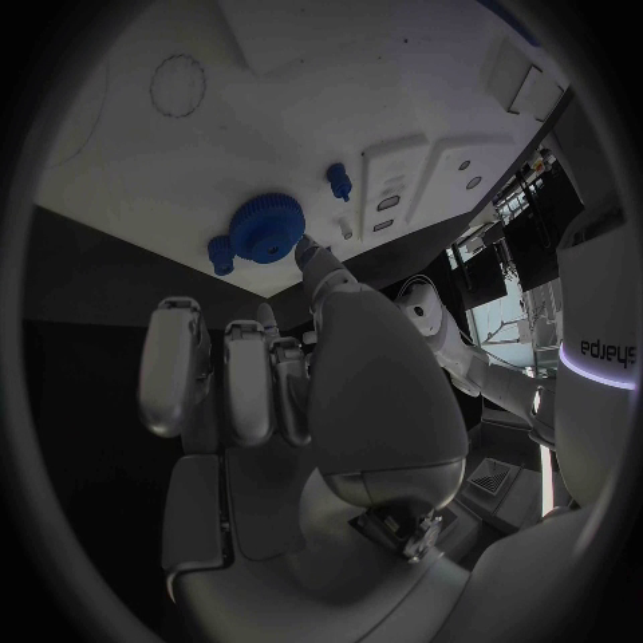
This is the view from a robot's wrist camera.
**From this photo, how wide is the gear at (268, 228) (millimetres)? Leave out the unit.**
56

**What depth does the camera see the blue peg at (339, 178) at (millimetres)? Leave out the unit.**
107

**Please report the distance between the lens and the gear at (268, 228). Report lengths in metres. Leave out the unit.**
0.12

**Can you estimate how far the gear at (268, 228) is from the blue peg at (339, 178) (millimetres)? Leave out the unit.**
56

